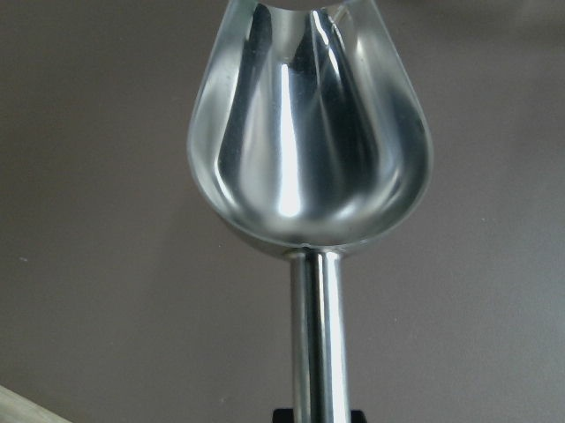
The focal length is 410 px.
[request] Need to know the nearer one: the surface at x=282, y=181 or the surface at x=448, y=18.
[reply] the surface at x=282, y=181
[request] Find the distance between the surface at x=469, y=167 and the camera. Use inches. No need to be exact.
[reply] 13 inches
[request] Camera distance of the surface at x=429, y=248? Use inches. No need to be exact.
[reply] 13 inches
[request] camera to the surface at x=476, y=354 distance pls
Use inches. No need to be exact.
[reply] 12 inches
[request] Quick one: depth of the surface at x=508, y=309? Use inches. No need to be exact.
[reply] 12 inches
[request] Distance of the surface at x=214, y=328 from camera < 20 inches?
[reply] yes
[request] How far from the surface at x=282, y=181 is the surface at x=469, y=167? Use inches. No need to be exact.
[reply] 9 inches
